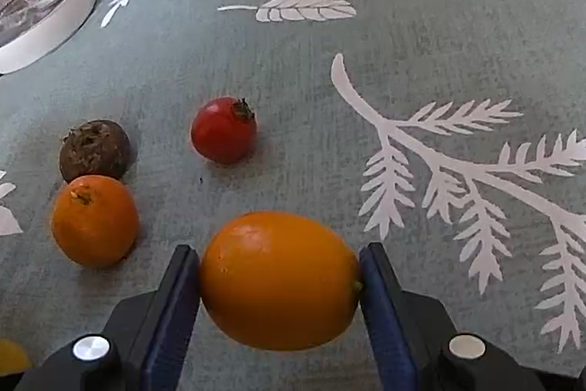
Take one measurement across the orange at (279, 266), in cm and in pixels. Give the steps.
Actual size ≈ 3.4 cm
Opposite edges: (279, 212), (279, 350)
Apparent size = 350 - 212 = 138 px
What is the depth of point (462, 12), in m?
0.248
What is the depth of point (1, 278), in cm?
20.4
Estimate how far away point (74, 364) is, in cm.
6.8
